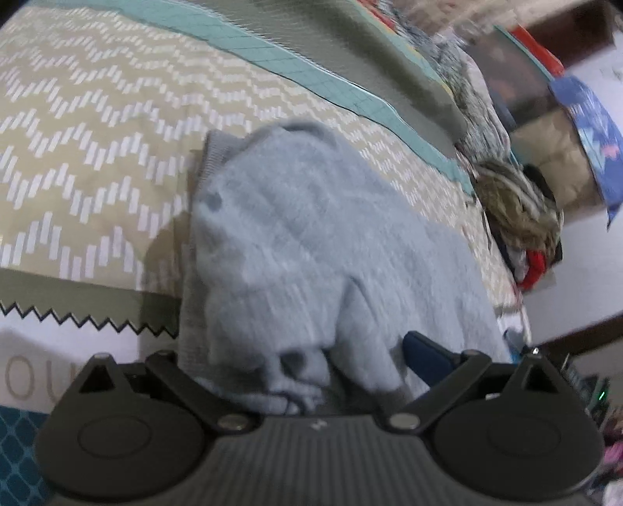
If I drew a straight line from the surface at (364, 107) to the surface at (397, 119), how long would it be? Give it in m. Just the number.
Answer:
0.097
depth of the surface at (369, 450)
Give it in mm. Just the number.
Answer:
51
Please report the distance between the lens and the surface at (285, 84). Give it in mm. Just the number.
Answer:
276
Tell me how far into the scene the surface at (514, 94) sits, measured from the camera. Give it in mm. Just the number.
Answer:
800
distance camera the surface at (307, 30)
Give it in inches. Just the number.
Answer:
14.2
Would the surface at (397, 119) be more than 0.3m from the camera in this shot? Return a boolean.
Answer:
True
